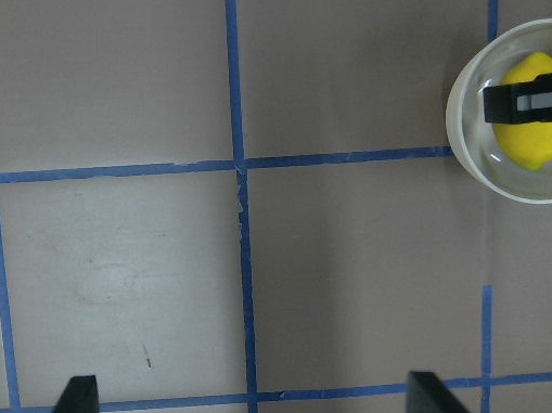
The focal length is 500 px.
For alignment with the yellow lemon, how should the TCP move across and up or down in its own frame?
Right: 255 mm; up: 77 mm.
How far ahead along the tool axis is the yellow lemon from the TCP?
About 280 mm.
